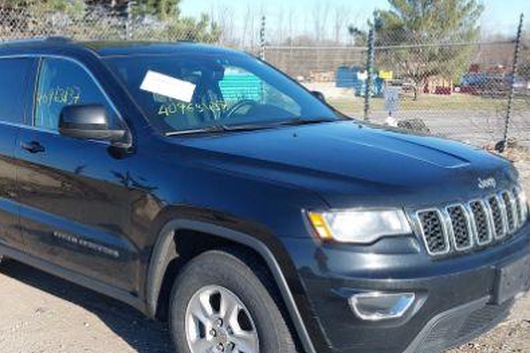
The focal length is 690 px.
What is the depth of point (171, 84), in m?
4.031
